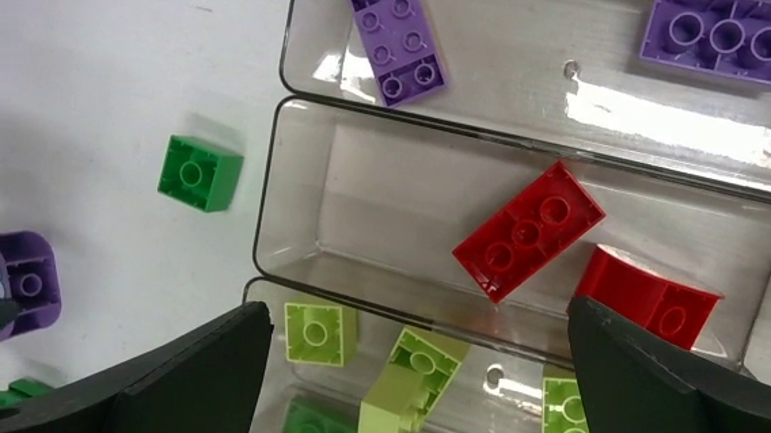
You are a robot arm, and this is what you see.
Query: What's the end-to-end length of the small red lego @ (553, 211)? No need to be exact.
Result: Best guess, 0.06 m.
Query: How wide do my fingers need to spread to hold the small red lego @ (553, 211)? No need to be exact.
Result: Maybe 0.03 m.
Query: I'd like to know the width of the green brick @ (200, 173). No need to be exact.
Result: Probably around 0.04 m.
